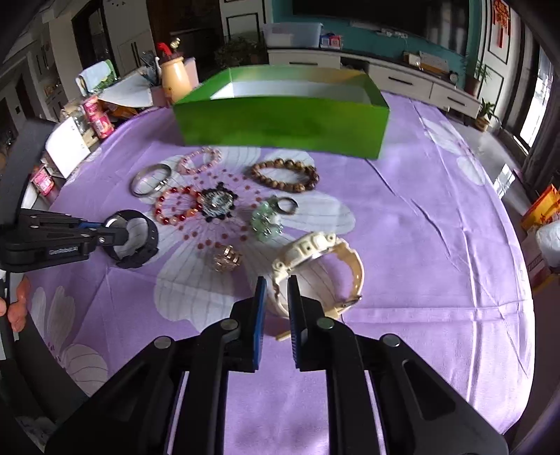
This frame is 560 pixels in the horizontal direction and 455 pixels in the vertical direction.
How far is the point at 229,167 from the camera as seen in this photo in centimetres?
24.9

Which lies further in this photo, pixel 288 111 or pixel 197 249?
pixel 288 111

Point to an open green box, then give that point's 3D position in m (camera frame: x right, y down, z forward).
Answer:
[280, 119], at (0.004, -0.127, 0.229)

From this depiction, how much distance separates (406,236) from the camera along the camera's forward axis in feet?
0.580

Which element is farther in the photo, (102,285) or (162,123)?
(162,123)

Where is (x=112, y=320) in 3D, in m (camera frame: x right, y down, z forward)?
(-0.148, 0.083, 0.139)

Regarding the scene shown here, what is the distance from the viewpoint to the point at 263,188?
223mm

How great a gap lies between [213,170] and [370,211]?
0.601 feet

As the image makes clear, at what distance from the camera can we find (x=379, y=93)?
0.724ft

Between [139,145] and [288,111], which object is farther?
[139,145]

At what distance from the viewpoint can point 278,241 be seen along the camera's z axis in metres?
0.183

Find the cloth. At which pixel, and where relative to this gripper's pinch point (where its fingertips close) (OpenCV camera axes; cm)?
(438, 245), offset (15.6, -1.9, 3.8)

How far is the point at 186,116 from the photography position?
0.244m

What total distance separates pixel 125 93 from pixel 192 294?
57.5cm

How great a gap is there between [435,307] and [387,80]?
6.272 ft

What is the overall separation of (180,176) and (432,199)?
307 mm

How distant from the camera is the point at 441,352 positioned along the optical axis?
110mm

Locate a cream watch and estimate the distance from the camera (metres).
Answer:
(315, 247), 0.132 metres

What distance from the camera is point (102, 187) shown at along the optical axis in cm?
25.5

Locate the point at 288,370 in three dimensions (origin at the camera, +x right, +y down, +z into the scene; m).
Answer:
(0.008, 0.095, 0.121)
